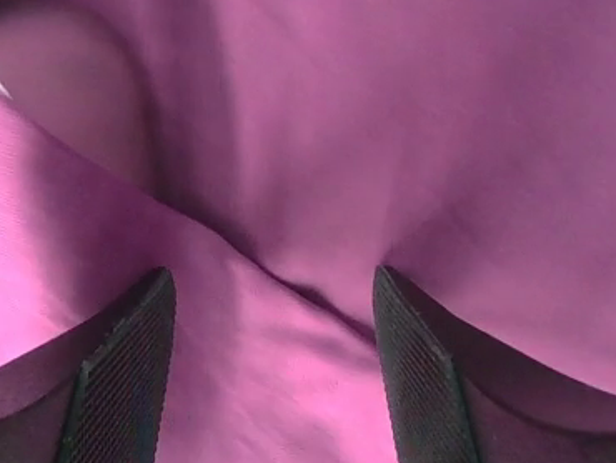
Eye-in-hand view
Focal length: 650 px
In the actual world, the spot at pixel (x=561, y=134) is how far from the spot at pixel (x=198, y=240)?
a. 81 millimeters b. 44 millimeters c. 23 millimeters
a.
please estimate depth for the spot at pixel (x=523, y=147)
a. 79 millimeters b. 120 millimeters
b.
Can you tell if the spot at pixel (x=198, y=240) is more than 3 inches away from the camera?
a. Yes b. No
a.
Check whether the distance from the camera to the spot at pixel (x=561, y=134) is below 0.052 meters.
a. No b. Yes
a.
